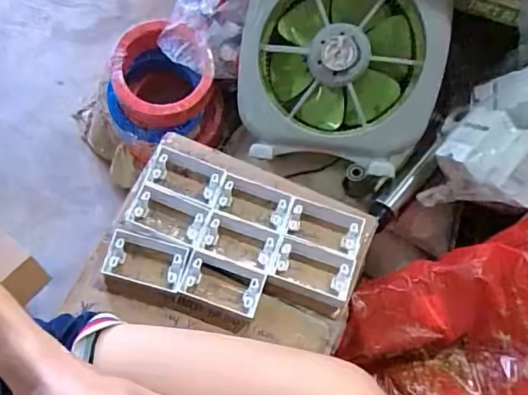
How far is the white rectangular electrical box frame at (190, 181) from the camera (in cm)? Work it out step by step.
Edge pixels: (151, 160), (223, 190)
True span ≈ 13.6 cm
Apparent span = √((223 - 151)² + (190 - 160)²) = 78 px
Focal length ≈ 490 px
Depth = focal length · true span / apparent span = 490 · 13.6 / 78 = 85.4 cm
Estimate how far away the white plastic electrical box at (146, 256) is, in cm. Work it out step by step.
Edge pixels: (107, 250), (183, 271)
True span ≈ 12.5 cm
Apparent span = √((183 - 107)² + (271 - 250)²) = 79 px
Depth = focal length · true span / apparent span = 490 · 12.5 / 79 = 77.5 cm
